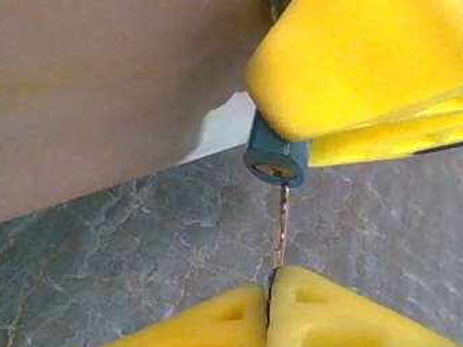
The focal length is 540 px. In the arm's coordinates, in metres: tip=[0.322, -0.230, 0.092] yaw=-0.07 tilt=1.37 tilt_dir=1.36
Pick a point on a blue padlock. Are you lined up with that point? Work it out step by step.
Blue padlock: pixel (271, 154)
Going straight down, the gripper lands: below the image
Gap right in the image ≈ -0.012 m
Gap up in the image ≈ 0.014 m
Image right, in the arm's axes = (cos(yaw), sin(yaw)) = (cos(-0.07), sin(-0.07)) = (0.998, -0.070)
Image up, in the arm's axes = (-sin(yaw), cos(yaw)) = (0.070, 0.998)
Move = gap right × image right + gap up × image up = -0.012 × (0.998, -0.070) + 0.014 × (0.070, 0.998) = (-0.011, 0.015) m
Target = tip + move = (0.322, -0.230) + (-0.011, 0.015) = (0.311, -0.215) m
Length of the move = √((-0.011)² + 0.015²) = 0.019 m
Lined up (within 0.02 m)? 0.019 < 0.02, so yes
